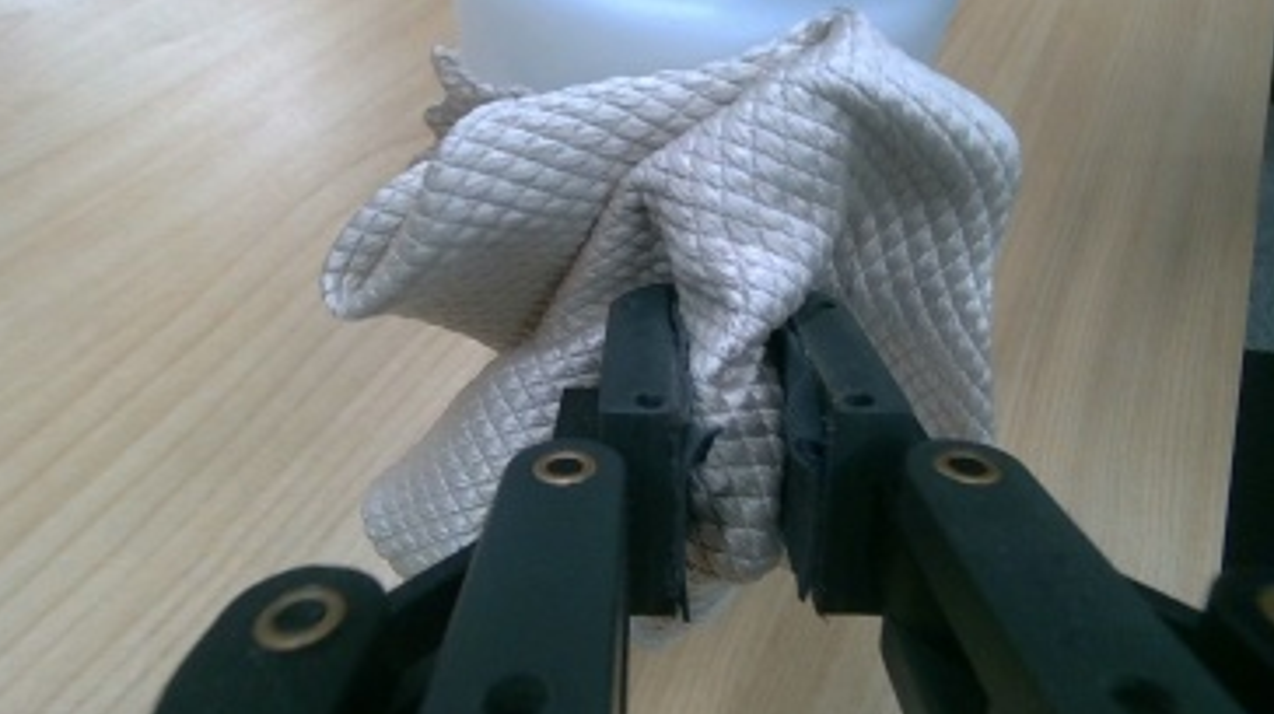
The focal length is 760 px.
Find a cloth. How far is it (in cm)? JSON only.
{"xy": [687, 201], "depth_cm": 8.8}
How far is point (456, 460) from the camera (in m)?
0.100
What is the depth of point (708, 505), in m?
0.086
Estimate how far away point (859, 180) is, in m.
0.089
